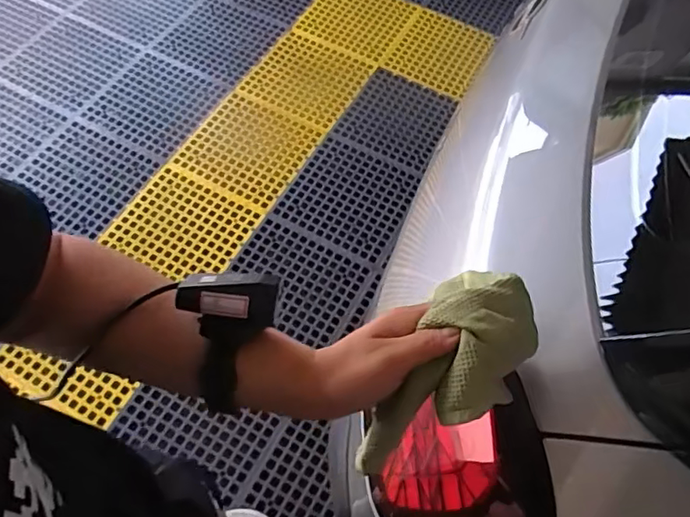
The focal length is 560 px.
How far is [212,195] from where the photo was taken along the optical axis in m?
1.858

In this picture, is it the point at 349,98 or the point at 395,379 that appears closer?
the point at 395,379

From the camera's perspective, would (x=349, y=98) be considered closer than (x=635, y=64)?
No

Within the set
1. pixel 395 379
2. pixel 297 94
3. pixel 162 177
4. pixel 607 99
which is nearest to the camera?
pixel 395 379

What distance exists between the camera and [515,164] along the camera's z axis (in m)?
1.211

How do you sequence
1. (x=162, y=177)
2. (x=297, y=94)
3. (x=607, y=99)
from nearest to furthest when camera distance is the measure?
(x=607, y=99), (x=162, y=177), (x=297, y=94)

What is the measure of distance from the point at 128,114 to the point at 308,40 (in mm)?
765

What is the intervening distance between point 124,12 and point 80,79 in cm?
40.5

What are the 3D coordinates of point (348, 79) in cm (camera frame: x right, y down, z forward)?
(1.4, -69.2, 218.1)

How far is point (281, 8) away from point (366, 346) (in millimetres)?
2259

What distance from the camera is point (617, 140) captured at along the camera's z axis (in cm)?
109.5

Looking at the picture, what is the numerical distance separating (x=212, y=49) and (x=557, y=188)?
62.01 inches

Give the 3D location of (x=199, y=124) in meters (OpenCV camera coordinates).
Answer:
(-0.519, -0.480, 2.011)

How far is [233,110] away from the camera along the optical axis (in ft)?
6.763

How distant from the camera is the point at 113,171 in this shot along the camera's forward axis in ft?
6.178

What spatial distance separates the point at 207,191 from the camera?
1.857m

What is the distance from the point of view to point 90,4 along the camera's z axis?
2238mm

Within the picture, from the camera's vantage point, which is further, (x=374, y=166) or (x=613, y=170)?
(x=374, y=166)

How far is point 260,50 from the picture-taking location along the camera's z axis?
2.206m

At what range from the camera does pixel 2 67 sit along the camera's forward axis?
2.044 meters

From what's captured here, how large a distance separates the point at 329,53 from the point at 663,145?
157.2 cm

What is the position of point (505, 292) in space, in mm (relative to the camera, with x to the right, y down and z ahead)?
(115, 24, 403)

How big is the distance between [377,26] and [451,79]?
1.328ft
